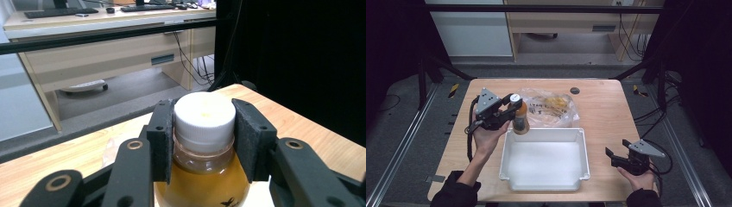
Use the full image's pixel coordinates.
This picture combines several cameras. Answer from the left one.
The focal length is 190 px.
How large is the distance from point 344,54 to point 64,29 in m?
1.589

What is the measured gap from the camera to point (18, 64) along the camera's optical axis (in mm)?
1077

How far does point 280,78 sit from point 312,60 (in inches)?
10.74

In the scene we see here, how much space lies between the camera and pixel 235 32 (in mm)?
1390

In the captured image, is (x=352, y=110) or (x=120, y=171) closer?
(x=120, y=171)

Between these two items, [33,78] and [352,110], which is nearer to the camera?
[352,110]

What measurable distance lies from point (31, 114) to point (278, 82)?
5.828ft

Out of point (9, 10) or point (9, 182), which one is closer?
point (9, 182)

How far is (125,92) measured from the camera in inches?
74.08

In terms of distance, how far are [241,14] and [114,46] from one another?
3.073ft

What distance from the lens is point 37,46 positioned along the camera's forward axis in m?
0.840

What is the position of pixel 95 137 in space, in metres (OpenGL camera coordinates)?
(-0.224, -0.086, -0.476)

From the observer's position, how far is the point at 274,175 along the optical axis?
0.071 meters

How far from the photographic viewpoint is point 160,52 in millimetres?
1550

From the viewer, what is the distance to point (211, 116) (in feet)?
0.295

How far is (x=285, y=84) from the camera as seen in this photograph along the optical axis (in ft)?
4.571

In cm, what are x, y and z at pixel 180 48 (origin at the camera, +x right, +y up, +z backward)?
(-2.1, 48.0, -163.4)
